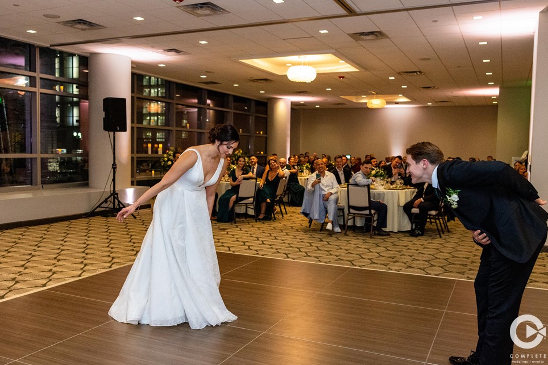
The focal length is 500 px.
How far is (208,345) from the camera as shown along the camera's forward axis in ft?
12.0

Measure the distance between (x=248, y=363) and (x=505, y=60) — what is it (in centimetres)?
1052

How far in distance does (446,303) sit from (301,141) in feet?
67.9

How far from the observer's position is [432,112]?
2233cm

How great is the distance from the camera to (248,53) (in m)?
11.1

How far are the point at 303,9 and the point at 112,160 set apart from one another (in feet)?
20.4

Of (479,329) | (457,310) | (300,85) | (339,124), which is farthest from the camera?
(339,124)

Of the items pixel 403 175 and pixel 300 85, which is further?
pixel 300 85

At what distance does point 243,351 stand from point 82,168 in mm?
10070

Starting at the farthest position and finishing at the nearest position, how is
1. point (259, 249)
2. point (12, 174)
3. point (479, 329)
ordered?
point (12, 174) > point (259, 249) > point (479, 329)

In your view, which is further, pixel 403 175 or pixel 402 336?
pixel 403 175

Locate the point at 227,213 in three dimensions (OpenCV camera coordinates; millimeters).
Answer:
(-961, 637, 10295)

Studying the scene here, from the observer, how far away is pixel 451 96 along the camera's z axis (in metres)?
18.3

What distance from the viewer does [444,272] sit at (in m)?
6.17

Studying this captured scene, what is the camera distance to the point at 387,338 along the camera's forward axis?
384cm

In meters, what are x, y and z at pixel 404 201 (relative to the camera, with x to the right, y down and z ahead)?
(2.43, 0.35, 9.20)

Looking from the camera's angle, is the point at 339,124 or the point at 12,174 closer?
the point at 12,174

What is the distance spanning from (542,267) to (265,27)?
5701 millimetres

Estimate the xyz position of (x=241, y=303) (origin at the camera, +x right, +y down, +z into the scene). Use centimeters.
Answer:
(-30, 115, 467)

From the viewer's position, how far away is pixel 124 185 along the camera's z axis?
1187 cm

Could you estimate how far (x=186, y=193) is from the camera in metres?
4.12

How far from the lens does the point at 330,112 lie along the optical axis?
24287 millimetres

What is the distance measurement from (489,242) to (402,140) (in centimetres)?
2083
